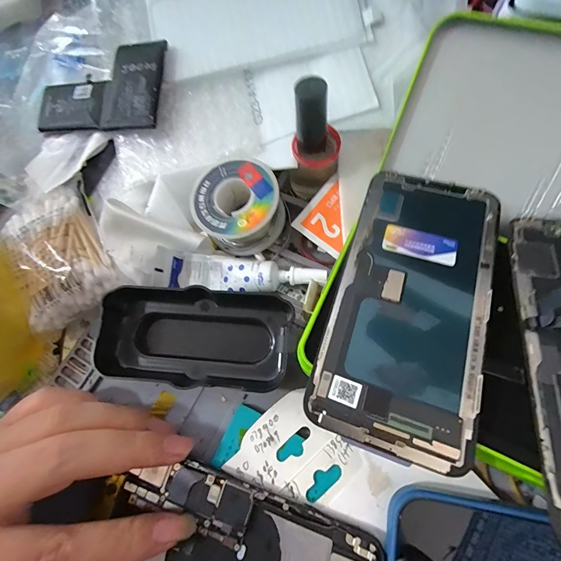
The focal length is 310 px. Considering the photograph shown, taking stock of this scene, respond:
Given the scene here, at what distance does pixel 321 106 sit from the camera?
169 mm

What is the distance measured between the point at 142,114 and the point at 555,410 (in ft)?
0.879

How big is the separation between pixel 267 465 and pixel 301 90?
0.196 metres

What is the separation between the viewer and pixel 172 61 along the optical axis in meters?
0.210

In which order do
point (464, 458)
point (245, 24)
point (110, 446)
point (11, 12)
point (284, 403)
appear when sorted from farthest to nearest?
point (11, 12)
point (245, 24)
point (284, 403)
point (110, 446)
point (464, 458)

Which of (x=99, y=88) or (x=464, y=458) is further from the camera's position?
(x=99, y=88)

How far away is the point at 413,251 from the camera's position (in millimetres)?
160

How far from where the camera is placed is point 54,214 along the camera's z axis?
20.1cm

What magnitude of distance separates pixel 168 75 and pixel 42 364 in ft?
0.686

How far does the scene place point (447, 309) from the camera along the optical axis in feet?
0.479

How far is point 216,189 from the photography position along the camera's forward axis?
0.632ft

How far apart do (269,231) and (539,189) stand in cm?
15.1

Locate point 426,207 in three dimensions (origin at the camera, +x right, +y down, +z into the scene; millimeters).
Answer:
(79, -40, 171)

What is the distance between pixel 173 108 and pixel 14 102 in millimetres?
137

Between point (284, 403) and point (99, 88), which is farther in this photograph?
point (99, 88)

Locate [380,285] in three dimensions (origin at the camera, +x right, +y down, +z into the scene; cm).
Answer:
(4.9, 0.2, 15.4)

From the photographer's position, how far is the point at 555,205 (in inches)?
6.53

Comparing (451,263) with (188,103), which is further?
(188,103)

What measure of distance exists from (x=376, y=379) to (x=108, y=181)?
8.41 inches

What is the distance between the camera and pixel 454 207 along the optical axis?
17.0 cm

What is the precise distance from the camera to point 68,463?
0.134 metres

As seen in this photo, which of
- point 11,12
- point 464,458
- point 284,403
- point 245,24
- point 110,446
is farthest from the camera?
point 11,12

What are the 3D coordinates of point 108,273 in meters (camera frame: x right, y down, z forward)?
(-0.112, -0.005, 0.205)
